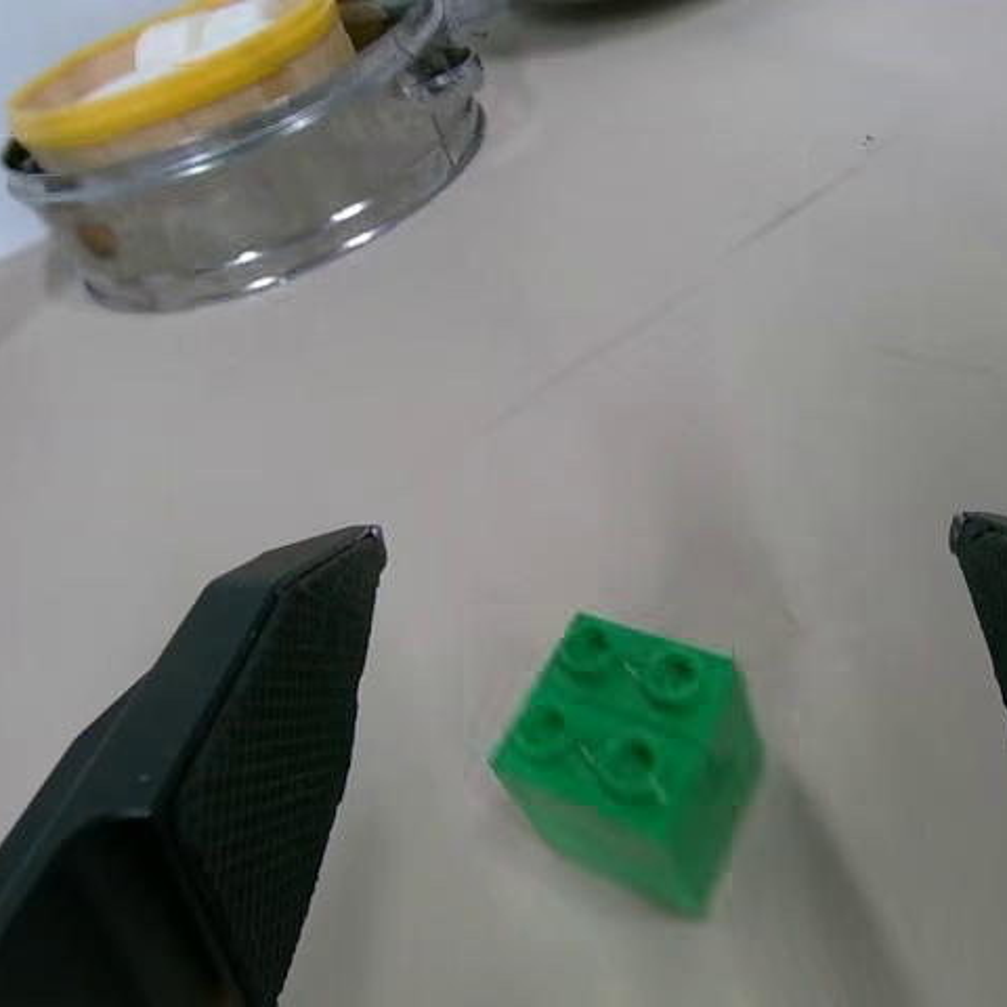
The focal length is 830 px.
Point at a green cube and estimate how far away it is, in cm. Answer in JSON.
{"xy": [624, 747], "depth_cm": 12.4}
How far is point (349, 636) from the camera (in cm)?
8.8
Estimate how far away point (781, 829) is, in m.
0.14
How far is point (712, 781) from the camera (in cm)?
12.8
